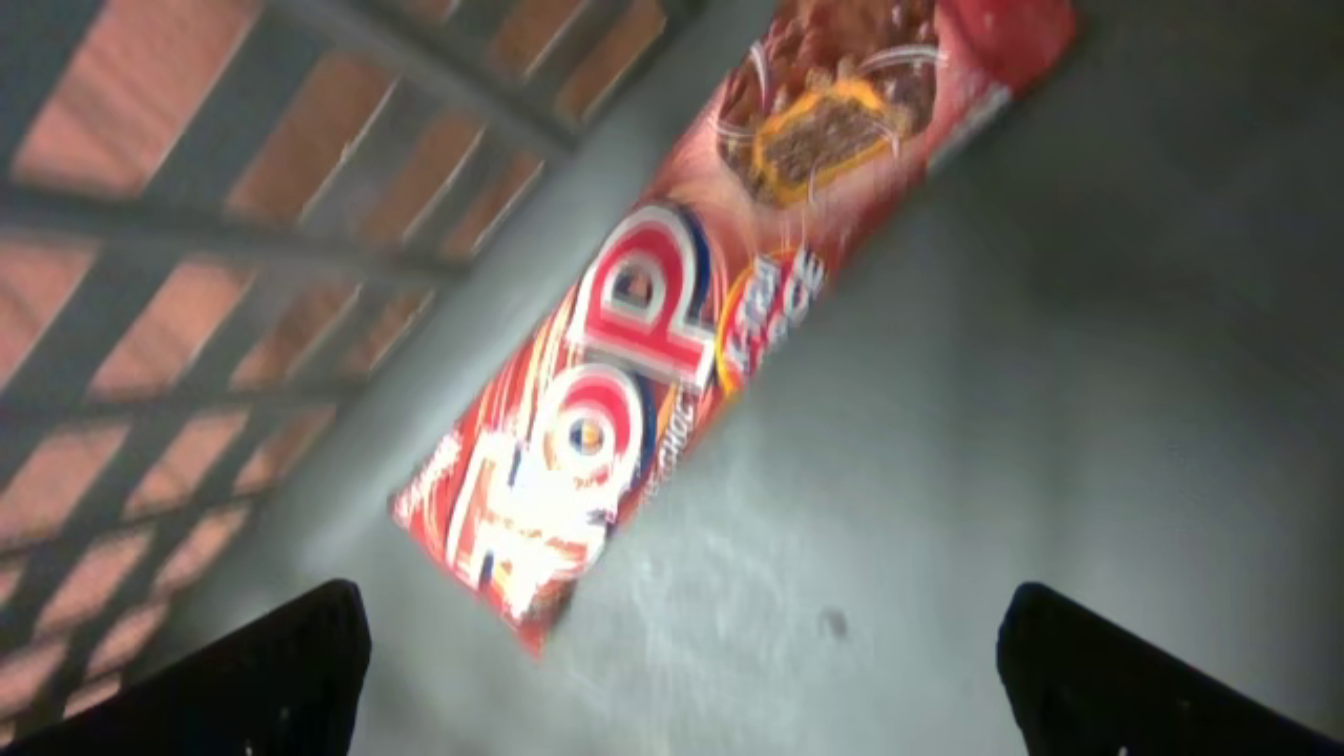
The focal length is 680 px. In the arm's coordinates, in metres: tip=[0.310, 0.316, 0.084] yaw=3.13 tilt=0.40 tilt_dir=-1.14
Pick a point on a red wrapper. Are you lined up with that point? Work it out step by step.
Red wrapper: pixel (870, 80)
Spot straight below the gripper: (722, 498)
Offset right in the image ≈ 0.028 m
Offset up in the image ≈ 0.086 m
Image right, in the arm's axes = (cos(yaw), sin(yaw)) = (cos(3.13), sin(3.13)) = (-1.000, 0.012)
Image up, in the arm's axes = (-sin(yaw), cos(yaw)) = (-0.012, -1.000)
Move = offset right × image right + offset up × image up = 0.028 × (-1.000, 0.012) + 0.086 × (-0.012, -1.000) = (-0.029, -0.086) m
Target = tip + move = (0.310, 0.316) + (-0.029, -0.086) = (0.281, 0.230) m
Length of the move = √((-0.029)² + (-0.086)²) = 0.091 m
Lined up (within 0.02 m)? 0.091 ≥ 0.02, so no
